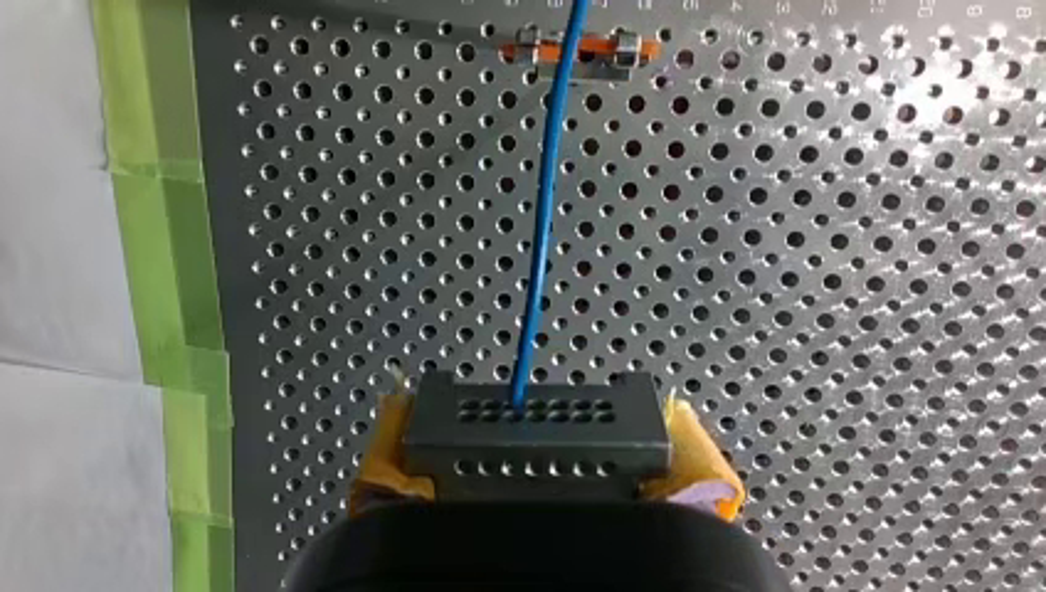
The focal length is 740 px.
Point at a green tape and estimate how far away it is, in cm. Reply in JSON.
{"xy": [144, 38], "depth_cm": 36.0}
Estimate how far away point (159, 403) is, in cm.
42.6
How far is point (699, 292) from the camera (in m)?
0.37
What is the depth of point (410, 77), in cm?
35.2
